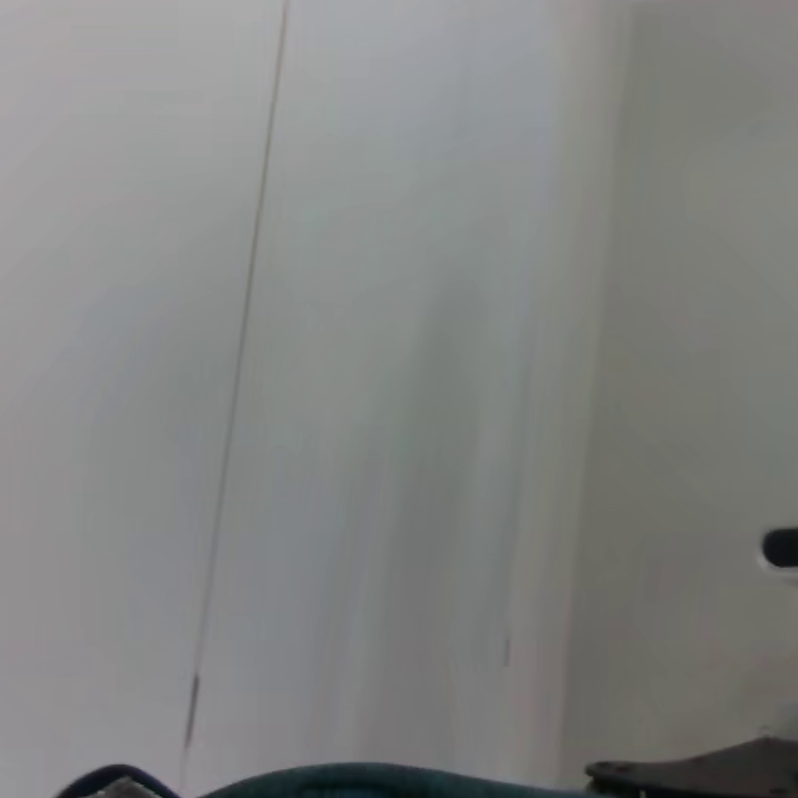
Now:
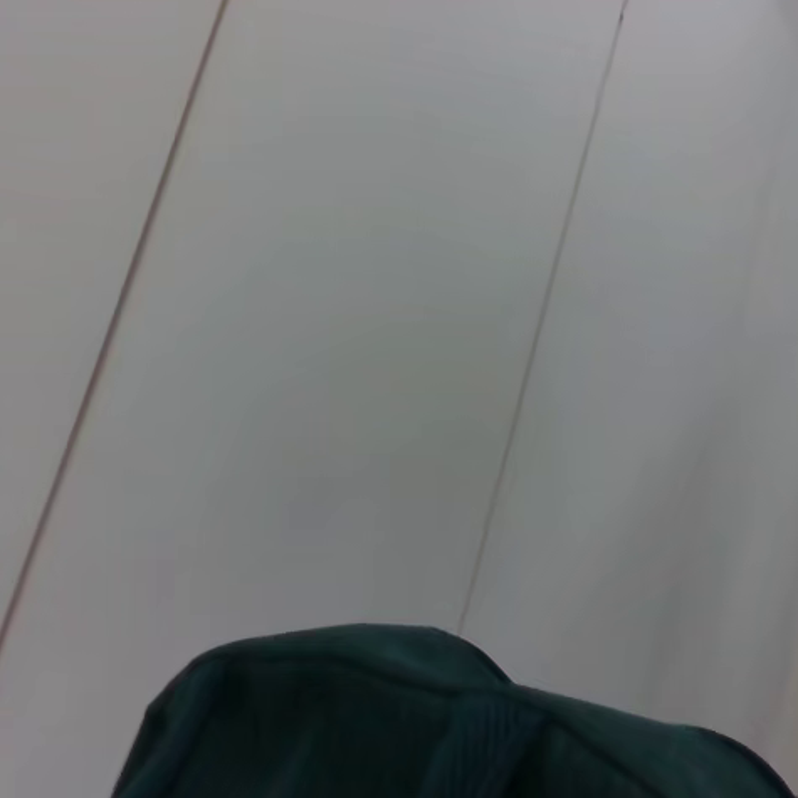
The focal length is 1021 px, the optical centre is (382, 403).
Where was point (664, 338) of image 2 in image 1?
[386, 215]
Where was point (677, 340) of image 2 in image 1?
[399, 215]
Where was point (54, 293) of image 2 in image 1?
out of view
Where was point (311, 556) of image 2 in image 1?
[6, 544]
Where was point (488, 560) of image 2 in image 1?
[225, 495]
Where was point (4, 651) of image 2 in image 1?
out of view
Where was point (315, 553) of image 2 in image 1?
[10, 539]
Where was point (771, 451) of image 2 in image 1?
[489, 321]
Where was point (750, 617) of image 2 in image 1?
[479, 490]
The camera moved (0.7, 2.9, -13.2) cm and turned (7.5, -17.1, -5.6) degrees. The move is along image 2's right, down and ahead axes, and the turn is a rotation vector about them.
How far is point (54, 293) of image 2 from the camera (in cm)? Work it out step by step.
Same point in image 1: out of view, so can't triangulate
Estimated depth ≈ 52.2 cm
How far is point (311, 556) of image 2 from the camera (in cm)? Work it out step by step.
Same point in image 1: (6, 544)
Lens distortion: small
Corrected for the turn = (6, 544) rotated by (-7.5, 17.1, 5.6) degrees = (304, 649)
Shift in y = 649 - 556 = 93 px
Pixels from centre = 649 - 403 = 246 px
Depth = (focal length · move down - pixels from centre · move ahead) / shift = (1021 · 2.9 - 246 · (-13.2)) / 93 = (2960.9 - (-3247.2)) / 93 = 6208.1 / 93 = 66.8 cm
